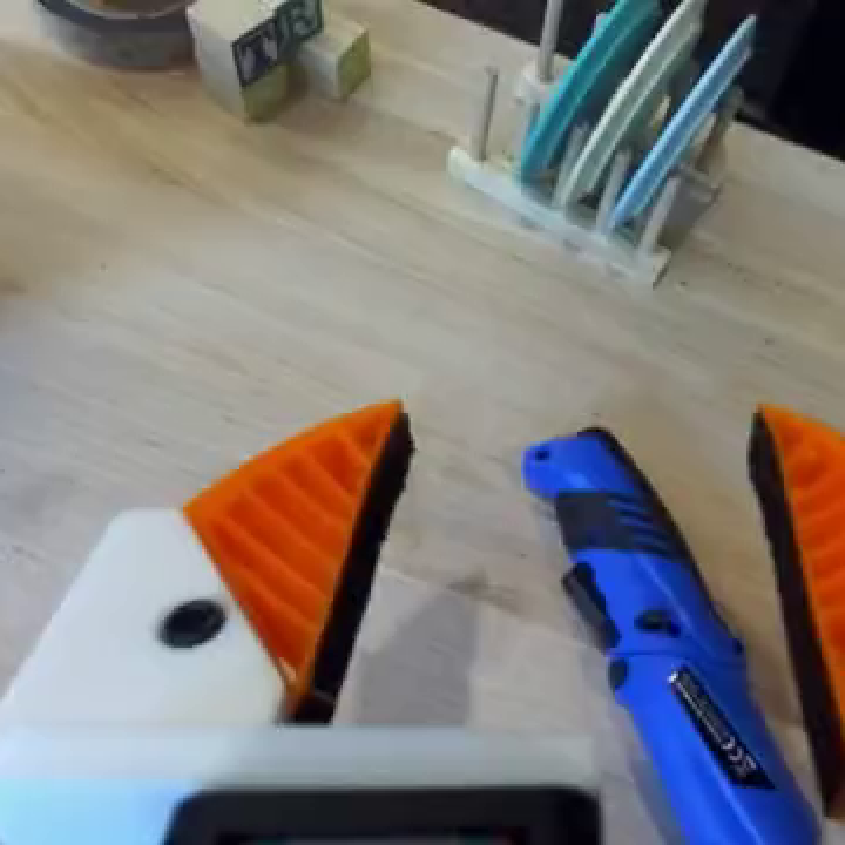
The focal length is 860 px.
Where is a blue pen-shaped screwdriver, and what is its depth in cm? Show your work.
Location: (660, 637)
Edge pixels: (608, 675), (724, 624)
Span in pixels = √((724 − 608)² + (675 − 624)²) = 127 px
Real span ≈ 5.0 cm
Distance from the camera = focal length × real span / span in pixels = 860 × 5.0 / 127 = 33.9 cm
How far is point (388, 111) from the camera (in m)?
0.477
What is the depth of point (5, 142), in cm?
43.6
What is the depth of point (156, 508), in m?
0.366
